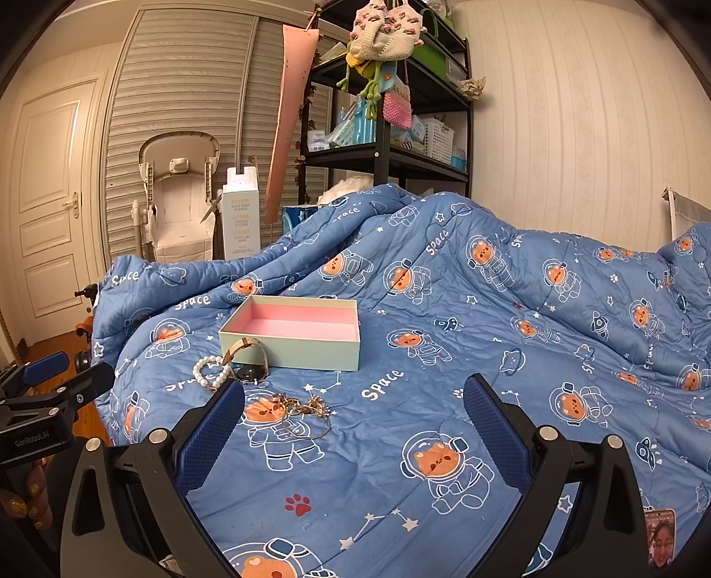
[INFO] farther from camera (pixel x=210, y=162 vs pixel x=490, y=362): pixel x=210, y=162
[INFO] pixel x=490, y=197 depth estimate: 129 centimeters
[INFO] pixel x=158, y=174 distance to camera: 104 centimeters
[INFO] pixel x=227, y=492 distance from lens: 17 centimeters
